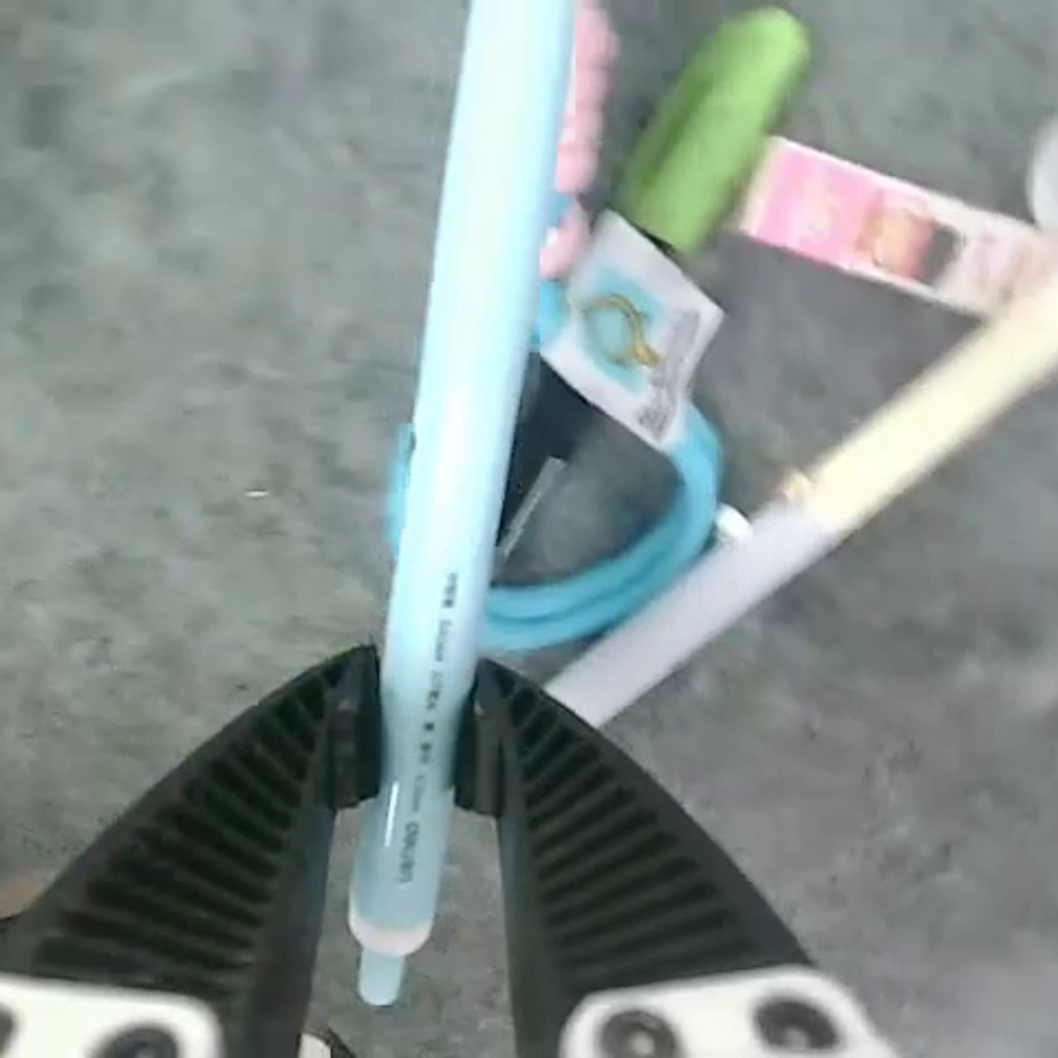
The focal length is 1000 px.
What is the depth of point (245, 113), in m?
0.166
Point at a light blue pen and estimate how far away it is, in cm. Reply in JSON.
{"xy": [474, 419], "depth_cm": 11.6}
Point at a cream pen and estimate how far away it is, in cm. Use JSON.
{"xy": [891, 455], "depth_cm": 17.1}
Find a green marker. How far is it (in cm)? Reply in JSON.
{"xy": [715, 113], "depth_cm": 16.4}
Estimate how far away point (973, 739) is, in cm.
20.5
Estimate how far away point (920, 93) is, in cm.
17.6
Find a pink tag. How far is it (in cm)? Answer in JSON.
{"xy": [869, 221], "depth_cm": 16.7}
